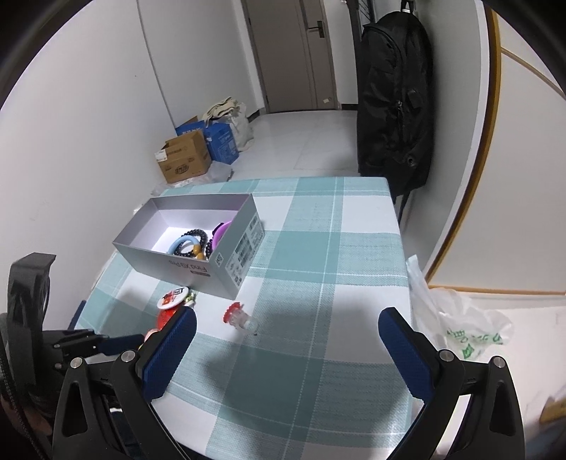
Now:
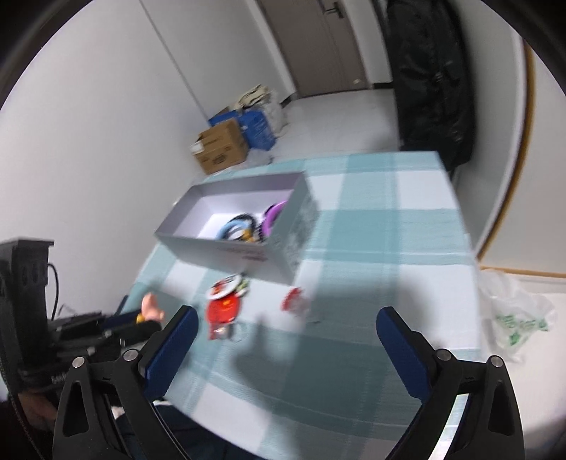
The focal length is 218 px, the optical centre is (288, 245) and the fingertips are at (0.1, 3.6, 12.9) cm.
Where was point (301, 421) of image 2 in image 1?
[243, 425]
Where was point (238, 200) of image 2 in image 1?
[191, 216]
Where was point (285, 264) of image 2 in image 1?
[228, 280]
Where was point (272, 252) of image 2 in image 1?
[216, 268]
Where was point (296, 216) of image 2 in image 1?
[242, 235]
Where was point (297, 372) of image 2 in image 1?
[237, 380]
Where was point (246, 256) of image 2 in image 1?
[193, 271]
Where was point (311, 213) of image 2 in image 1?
[256, 232]
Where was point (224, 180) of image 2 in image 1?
[180, 195]
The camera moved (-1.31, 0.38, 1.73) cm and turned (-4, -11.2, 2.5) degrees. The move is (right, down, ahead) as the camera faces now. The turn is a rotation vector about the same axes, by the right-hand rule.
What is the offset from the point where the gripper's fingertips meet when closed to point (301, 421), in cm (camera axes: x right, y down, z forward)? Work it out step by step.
In image 1: (243, 425)
Lens distortion: too large to triangulate
Estimated depth: about 12.1 cm
Right of the camera: about 1.0 cm
Down from the camera: about 13.0 cm
Offset = (right, down, depth) - fingertips = (1.0, 13.0, 12.1) - (0.1, 3.6, 12.9) = (0.9, 9.4, -0.8) cm
Would the fingertips close on that exact spot? no
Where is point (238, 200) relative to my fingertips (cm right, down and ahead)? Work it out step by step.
In image 1: (191, 216)
Lens distortion: small
Without the rotation = (191, 216) rotated by (4, 11.2, -2.5) degrees = (236, 206)
Parallax in y = 206 - 200 = 6 px, too small to triangulate
Estimated depth: about 28.4 cm
Right of the camera: about -6.7 cm
Down from the camera: about -6.0 cm
Offset = (right, down, depth) - fingertips = (-6.7, -6.0, 28.4) - (0.1, 3.6, 12.9) = (-6.8, -9.6, 15.5) cm
Would the fingertips close on that exact spot? no
